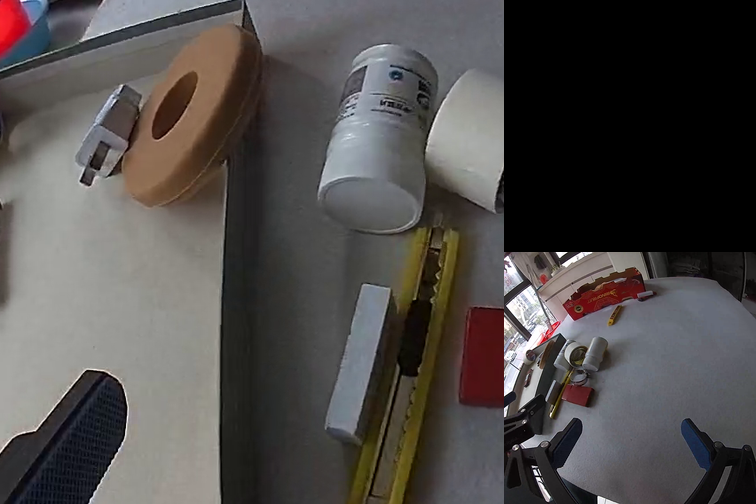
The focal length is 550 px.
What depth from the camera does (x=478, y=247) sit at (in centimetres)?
19.1

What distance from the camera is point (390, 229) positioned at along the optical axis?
0.20 meters

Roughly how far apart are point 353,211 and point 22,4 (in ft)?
5.37

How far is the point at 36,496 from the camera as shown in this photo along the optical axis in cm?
7.9

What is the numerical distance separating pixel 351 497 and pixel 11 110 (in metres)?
0.30

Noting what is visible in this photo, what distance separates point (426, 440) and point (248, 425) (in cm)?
5.8

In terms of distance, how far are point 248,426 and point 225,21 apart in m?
0.20

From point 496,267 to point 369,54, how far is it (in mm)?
98

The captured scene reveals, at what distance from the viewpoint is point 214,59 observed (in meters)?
0.21

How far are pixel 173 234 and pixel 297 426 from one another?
9.8cm

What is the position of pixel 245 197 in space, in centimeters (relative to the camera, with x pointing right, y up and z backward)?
(-0.3, 2.1, -21.3)

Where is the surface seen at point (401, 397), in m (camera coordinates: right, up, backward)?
(0.046, -0.047, -0.165)

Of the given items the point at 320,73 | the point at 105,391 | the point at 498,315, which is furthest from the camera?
the point at 320,73

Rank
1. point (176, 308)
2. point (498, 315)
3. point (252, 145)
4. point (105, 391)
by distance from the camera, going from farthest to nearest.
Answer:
point (252, 145), point (176, 308), point (498, 315), point (105, 391)

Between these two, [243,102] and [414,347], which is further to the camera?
[243,102]

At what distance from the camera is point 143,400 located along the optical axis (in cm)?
19.7

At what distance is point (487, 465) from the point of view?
0.15 m

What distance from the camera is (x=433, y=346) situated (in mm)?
171

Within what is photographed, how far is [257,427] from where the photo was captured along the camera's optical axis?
0.18 meters

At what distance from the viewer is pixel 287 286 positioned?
0.21 meters

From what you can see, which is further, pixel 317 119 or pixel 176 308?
pixel 317 119

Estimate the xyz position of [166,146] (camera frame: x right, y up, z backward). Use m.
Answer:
(-0.034, 0.041, -0.209)

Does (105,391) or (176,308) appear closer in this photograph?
(105,391)
